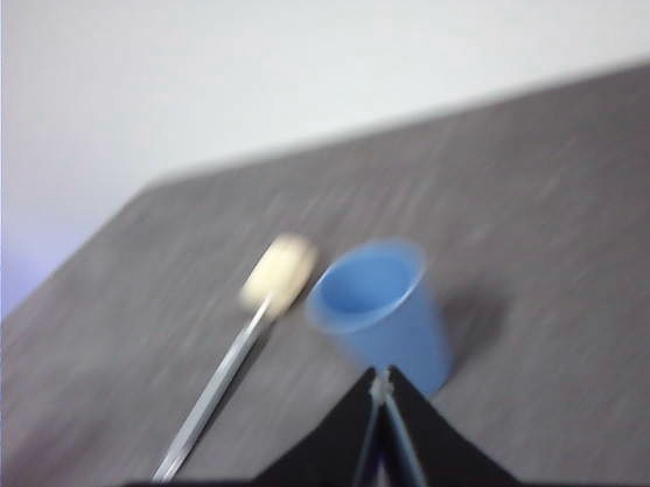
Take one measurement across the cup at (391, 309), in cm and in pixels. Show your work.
Real size ≈ 11.8 cm
Endpoints: (337, 261), (451, 363)
Apparent size = √((451 − 337)² + (363 − 261)²) = 153 px
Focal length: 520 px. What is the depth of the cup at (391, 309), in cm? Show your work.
Distance = focal length × real size ÷ apparent size = 520 × 11.8 ÷ 153 = 40.1 cm
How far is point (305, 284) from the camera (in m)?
0.570
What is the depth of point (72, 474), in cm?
49.0
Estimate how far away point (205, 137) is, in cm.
95.3
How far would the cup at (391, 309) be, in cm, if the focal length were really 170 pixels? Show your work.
Distance = focal length × real size ÷ apparent size = 170 × 11.8 ÷ 153 = 13.1 cm
